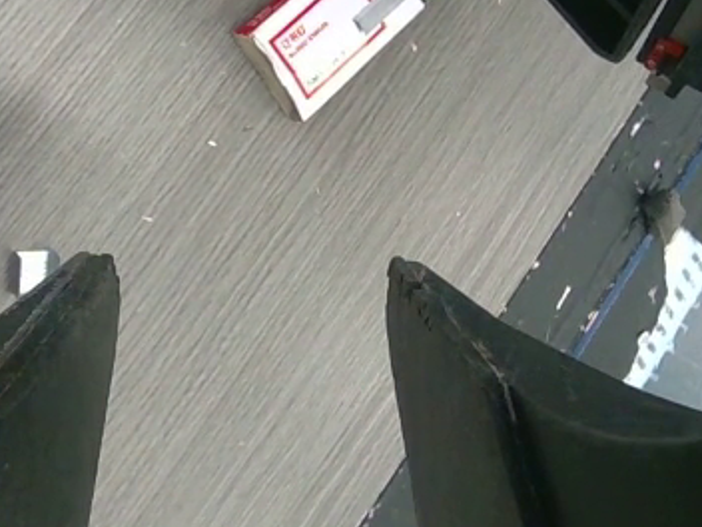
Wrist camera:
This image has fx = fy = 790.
Please estimate the fingertips' distance from the box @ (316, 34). In cm, please. Answer in JSON. Answer: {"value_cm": 14.3}
